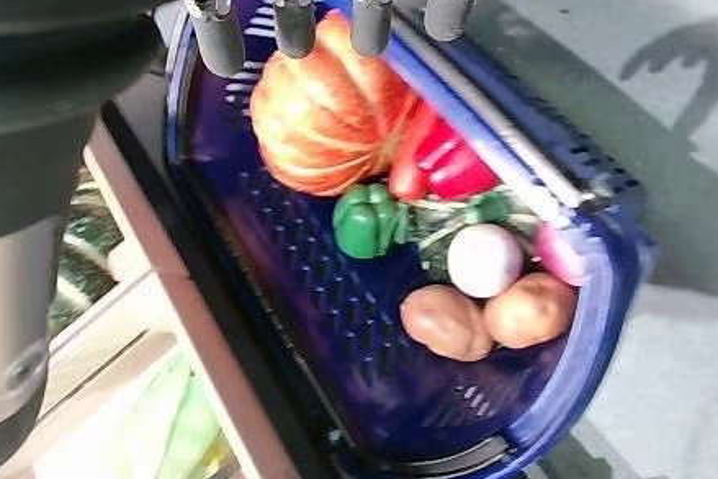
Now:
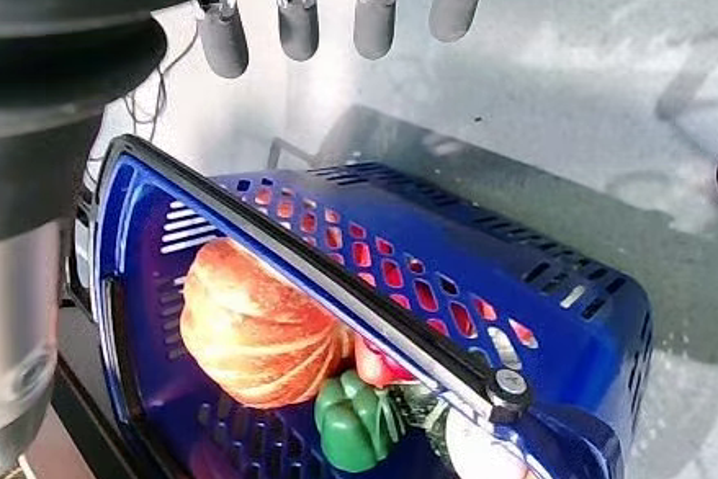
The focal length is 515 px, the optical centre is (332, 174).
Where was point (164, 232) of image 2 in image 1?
[259, 10]
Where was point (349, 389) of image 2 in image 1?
[374, 196]
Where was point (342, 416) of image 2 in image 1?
[366, 212]
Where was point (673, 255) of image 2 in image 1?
[680, 179]
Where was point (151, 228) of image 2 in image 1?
[250, 1]
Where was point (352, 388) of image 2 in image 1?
[378, 196]
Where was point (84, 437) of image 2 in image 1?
[140, 164]
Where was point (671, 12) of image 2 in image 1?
out of view
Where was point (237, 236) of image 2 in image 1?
hidden
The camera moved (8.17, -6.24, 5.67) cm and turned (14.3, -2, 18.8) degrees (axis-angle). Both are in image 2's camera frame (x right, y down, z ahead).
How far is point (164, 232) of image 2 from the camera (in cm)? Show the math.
In image 1: (259, 10)
Lens distortion: small
Without the rotation = (259, 10) rotated by (-14.3, 2, -18.8) degrees = (253, 170)
Disparity in x = 253 - 164 = 89 px
Pixels from centre = 253 - 332 = -79 px
Depth = (focal length × move right - pixels from centre × move ahead) / disparity = (515 × 8.17 - (-79) × 5.67) / 89 = (4207.55 - (-447.93)) / 89 = 4655.48 / 89 = 52.3 cm
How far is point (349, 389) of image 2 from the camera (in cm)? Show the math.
In image 1: (374, 196)
Lens distortion: small
Without the rotation = (374, 196) rotated by (-14.3, 2, -18.8) degrees = (421, 308)
Disparity in y = 308 - 389 = -81 px
Pixels from centre = 308 - 174 = 134 px
Depth = (focal length × move down - pixels from centre × move ahead) / disparity = (515 × (-6.24) - 134 × 5.67) / (-81) = (-3213.6 - 759.78) / (-81) = -3973.38 / (-81) = 49.1 cm
